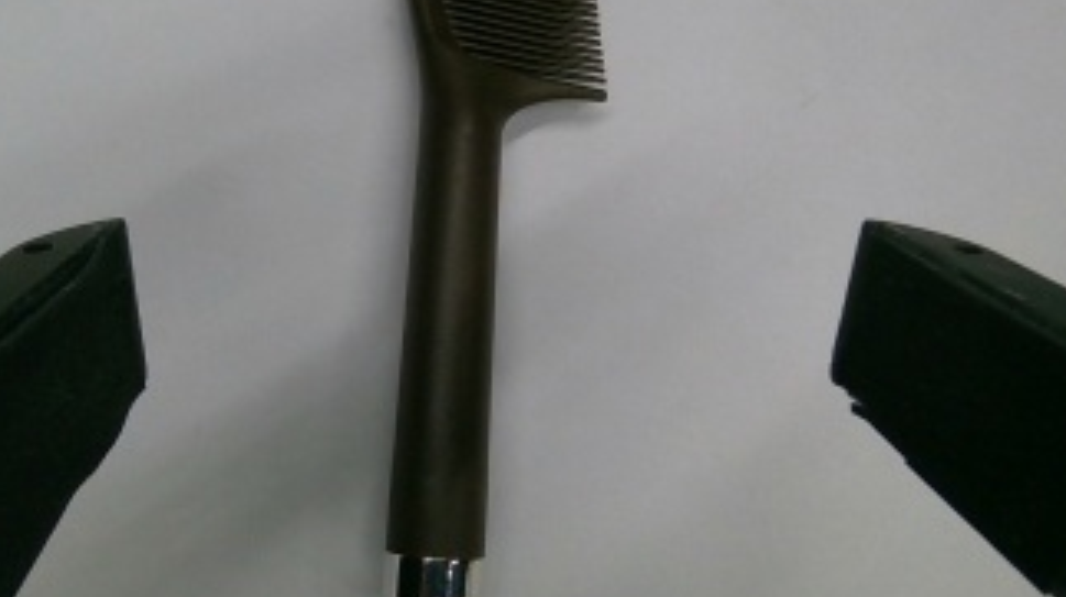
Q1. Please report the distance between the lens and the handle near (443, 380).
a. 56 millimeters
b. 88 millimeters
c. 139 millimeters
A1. c.

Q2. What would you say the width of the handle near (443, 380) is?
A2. 17 millimeters

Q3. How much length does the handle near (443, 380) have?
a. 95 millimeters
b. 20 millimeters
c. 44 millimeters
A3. a.

